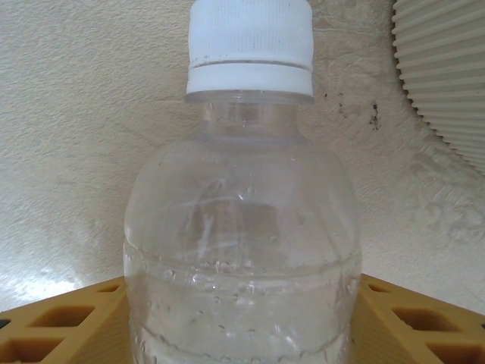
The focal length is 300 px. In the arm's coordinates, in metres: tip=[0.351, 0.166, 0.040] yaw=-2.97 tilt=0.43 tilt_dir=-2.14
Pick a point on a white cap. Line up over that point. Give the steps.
White cap: pixel (250, 45)
Where the gripper would land: (242, 287)
Offset right in the image ≈ -0.002 m
Offset up in the image ≈ 0.068 m
Image right, in the arm's axes = (cos(yaw), sin(yaw)) = (cos(-2.97), sin(-2.97)) = (-0.985, -0.171)
Image up, in the arm's axes = (-sin(yaw), cos(yaw)) = (0.171, -0.985)
Move = offset right * image right + offset up * image up = -0.002 * (-0.985, -0.171) + 0.068 * (0.171, -0.985) = (0.014, -0.067) m
Target = tip + move = (0.351, 0.166) + (0.014, -0.067) = (0.365, 0.099) m
Length of the move = sqrt(0.014^2 + (-0.067)^2) = 0.068 m
Already lined up (within 0.02 m)? 0.068 >= 0.02, so no
